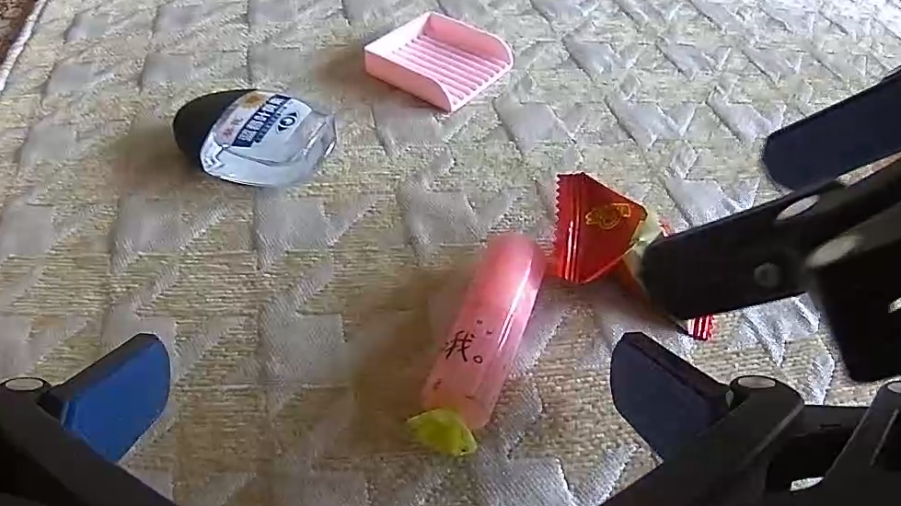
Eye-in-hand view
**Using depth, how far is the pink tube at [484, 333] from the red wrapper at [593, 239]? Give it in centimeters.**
I'd say 3.9 cm.

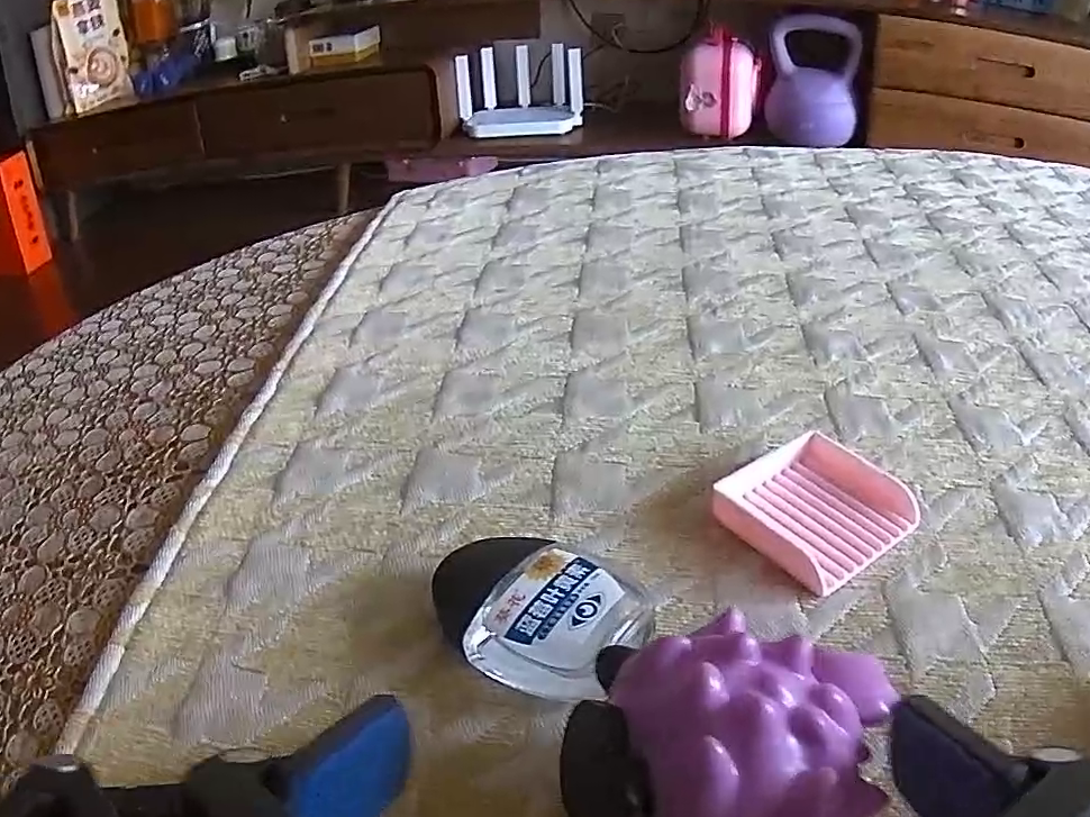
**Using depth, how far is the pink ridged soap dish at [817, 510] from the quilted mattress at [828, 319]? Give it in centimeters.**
I'd say 12.1 cm.

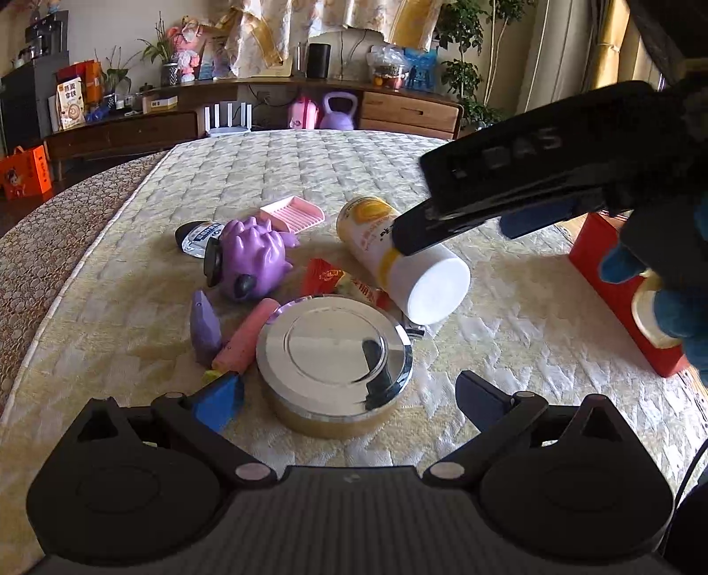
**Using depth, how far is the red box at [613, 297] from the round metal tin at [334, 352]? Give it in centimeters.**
I'd say 27.8 cm.

